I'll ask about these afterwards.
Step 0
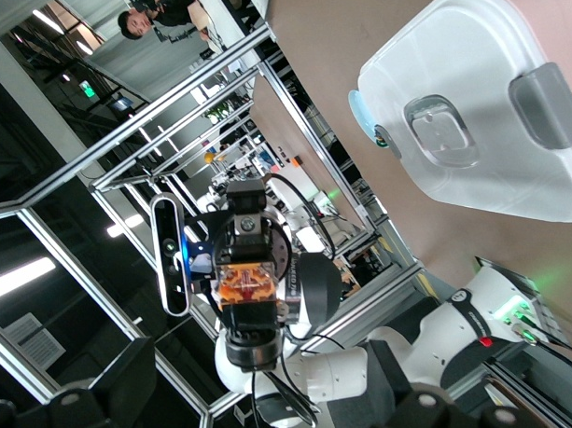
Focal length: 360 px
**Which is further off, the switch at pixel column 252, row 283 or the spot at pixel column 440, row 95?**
spot at pixel column 440, row 95

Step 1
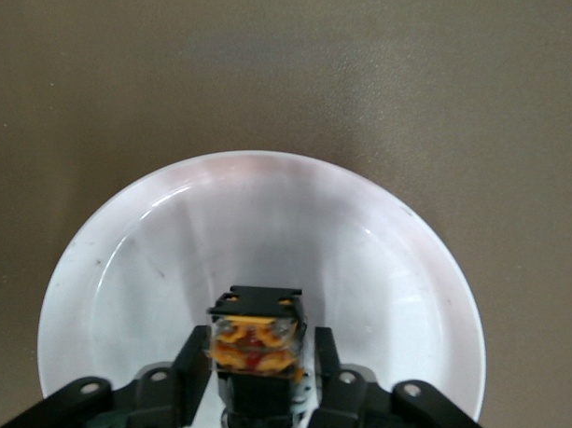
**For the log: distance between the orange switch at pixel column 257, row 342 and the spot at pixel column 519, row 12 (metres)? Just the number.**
0.160

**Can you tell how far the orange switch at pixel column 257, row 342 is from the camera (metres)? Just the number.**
0.133

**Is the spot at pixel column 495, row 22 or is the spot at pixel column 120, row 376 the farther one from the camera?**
spot at pixel column 120, row 376

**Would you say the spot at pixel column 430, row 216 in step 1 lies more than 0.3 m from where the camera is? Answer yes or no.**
no

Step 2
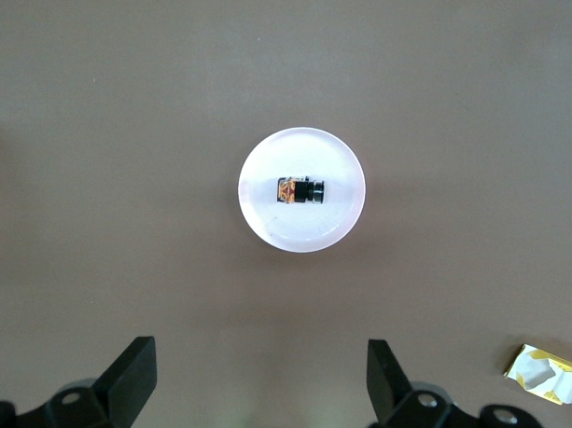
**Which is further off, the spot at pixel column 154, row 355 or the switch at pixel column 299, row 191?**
switch at pixel column 299, row 191

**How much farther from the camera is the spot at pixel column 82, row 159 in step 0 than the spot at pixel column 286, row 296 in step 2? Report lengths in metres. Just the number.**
0.807

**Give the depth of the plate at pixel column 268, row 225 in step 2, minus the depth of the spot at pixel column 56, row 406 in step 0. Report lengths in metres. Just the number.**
0.454

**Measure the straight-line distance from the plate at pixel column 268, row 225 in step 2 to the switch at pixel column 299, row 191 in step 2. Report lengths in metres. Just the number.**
0.079

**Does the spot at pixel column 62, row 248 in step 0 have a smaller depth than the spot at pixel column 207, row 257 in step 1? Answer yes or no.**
no

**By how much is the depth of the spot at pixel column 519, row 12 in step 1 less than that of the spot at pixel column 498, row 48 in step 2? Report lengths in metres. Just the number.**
0.355

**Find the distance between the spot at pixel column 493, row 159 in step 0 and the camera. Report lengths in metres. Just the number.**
0.366

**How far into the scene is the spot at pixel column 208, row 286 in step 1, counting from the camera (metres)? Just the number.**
0.160

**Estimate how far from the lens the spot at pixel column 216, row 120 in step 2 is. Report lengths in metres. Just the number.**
0.525

